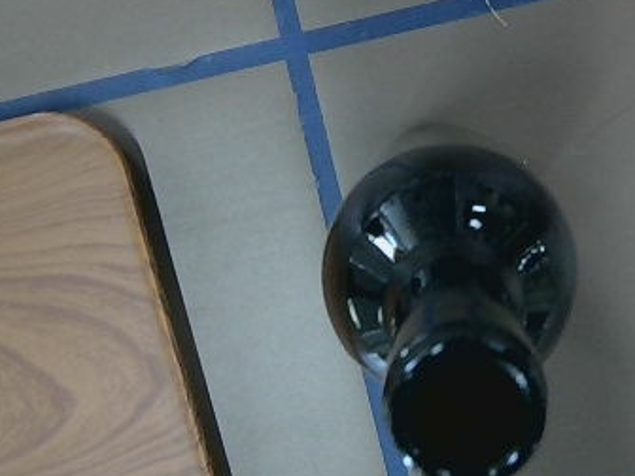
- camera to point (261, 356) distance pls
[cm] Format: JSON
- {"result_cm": 41.3}
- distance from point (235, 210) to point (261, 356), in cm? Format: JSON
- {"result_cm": 6.9}
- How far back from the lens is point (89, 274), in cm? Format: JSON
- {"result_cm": 41.3}
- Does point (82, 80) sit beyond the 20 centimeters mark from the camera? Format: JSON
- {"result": true}
